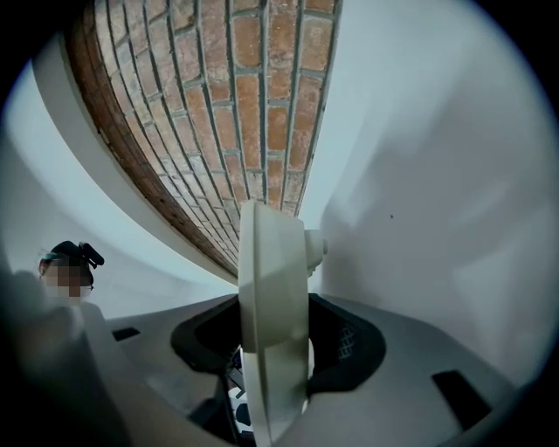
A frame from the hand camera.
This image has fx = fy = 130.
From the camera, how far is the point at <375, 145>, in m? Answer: 0.092 metres.
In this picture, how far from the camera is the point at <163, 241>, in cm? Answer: 54.7 centimetres.
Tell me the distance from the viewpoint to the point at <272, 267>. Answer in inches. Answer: 3.3 inches.
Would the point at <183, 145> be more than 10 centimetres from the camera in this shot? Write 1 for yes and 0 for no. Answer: 1
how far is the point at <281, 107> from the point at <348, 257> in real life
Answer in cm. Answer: 29.0 centimetres.
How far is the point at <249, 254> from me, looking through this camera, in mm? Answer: 81 millimetres.
